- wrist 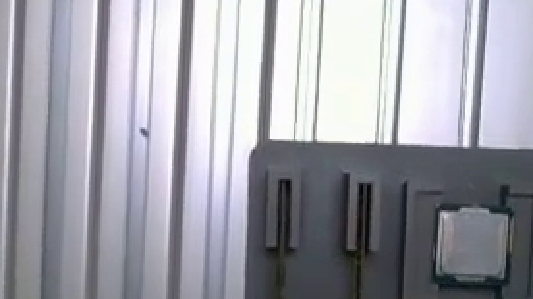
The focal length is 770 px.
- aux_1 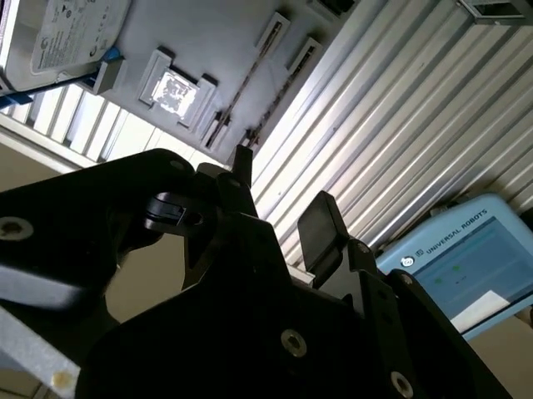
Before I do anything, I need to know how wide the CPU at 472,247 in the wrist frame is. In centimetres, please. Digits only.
3.4
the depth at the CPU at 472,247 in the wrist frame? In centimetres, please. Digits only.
35.1
